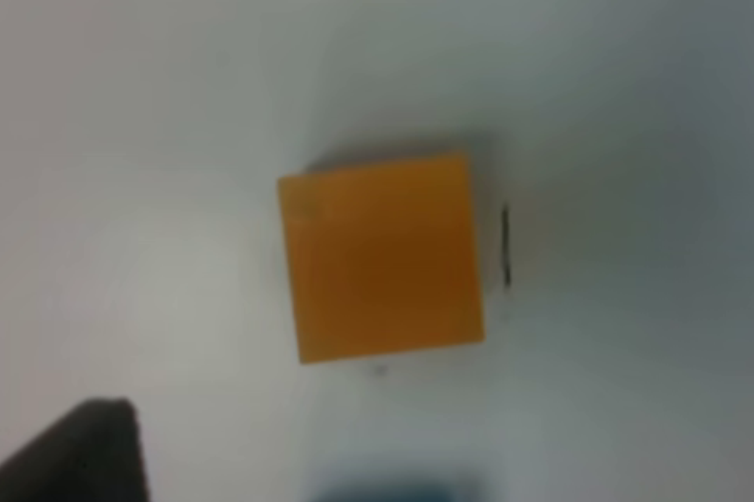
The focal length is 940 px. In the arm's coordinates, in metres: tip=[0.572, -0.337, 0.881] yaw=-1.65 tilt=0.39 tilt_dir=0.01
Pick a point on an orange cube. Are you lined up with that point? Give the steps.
Orange cube: at (386, 257)
Going straight down, the gripper lands at: (451, 338)
Gap right in the picture: about -0.013 m
Gap up in the picture: about 0.017 m
Picture right, in the arm's axes = (cos(yaw), sin(yaw)) = (cos(-1.65), sin(-1.65)) = (-0.079, -0.997)
Picture up, in the arm's axes = (-sin(yaw), cos(yaw)) = (0.997, -0.079)
Move = gap right * picture right + gap up * picture up = -0.013 * (-0.079, -0.997) + 0.017 * (0.997, -0.079) = (0.018, 0.012) m
Goal = tip + move = (0.572, -0.337) + (0.018, 0.012) = (0.590, -0.325) m
Distance to move = sqrt(0.018^2 + 0.012^2) = 0.022 m
Lined up (within 0.02 m)? 0.022 >= 0.02, so no
